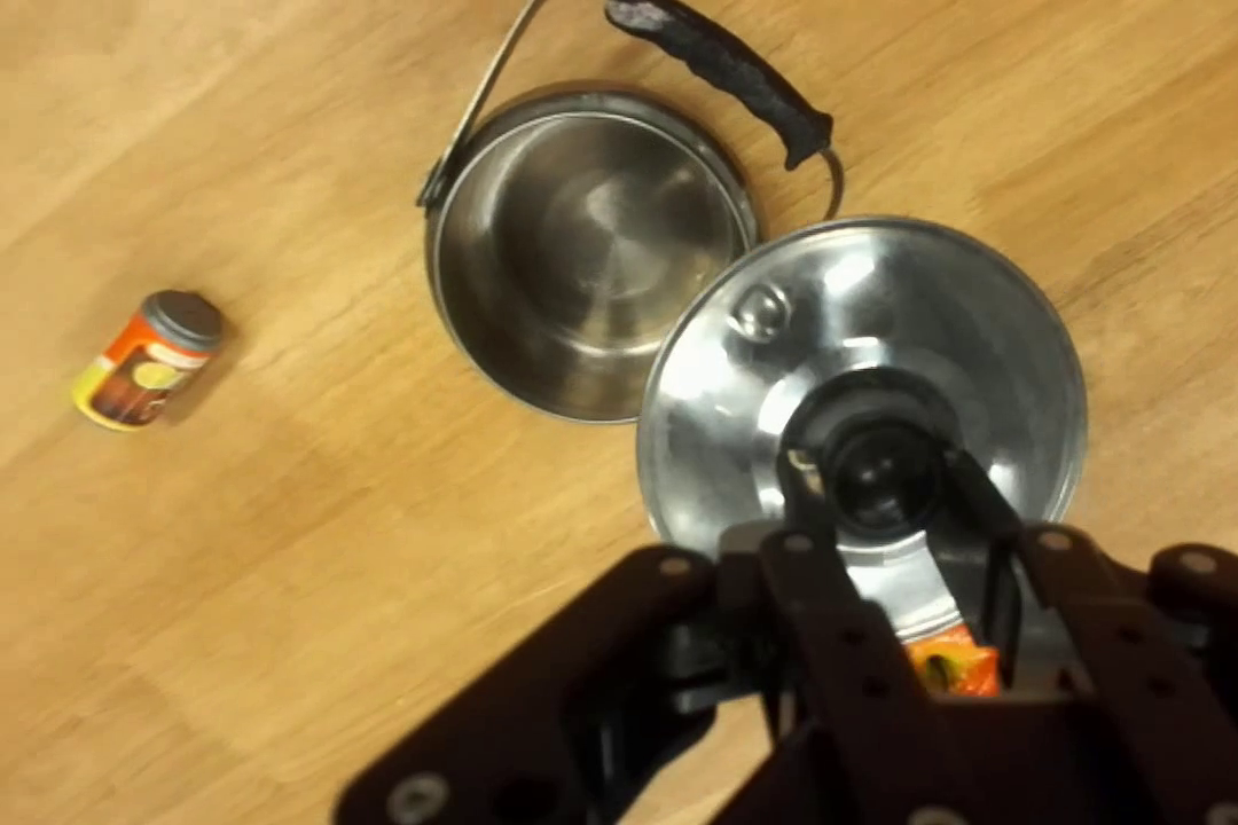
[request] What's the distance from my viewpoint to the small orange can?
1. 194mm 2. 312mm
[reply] 2
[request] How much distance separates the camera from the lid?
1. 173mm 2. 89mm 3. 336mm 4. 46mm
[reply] 1
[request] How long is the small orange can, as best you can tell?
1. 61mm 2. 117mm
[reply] 1
